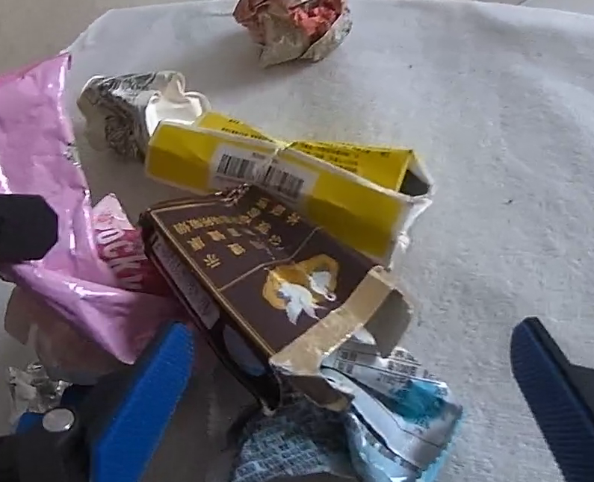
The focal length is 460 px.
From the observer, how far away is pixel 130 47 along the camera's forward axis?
35.4cm

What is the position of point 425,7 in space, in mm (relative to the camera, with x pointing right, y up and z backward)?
(88, 164, -283)

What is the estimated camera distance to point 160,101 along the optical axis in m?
0.231

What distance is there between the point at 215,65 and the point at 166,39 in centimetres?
7.6

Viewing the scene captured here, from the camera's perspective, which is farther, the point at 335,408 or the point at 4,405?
the point at 4,405

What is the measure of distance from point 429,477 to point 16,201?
0.144 m

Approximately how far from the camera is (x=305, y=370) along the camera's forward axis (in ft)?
0.393

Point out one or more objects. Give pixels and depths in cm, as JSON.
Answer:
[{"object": "blue-white wrapper", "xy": [347, 434], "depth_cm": 13.5}, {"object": "brown carton", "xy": [273, 284], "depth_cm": 13.7}, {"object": "yellow box", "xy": [279, 180], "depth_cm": 17.7}]

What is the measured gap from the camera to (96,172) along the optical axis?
0.903ft

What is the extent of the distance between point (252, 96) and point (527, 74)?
168mm

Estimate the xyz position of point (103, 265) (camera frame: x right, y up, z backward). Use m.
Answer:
(-0.064, -0.009, -0.141)

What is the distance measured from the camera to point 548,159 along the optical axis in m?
0.198

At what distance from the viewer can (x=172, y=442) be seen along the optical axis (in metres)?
0.174

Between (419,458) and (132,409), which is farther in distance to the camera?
(419,458)

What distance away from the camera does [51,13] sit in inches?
18.27

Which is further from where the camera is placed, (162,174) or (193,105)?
(193,105)

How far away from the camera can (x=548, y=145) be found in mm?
202

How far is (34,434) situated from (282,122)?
216 mm
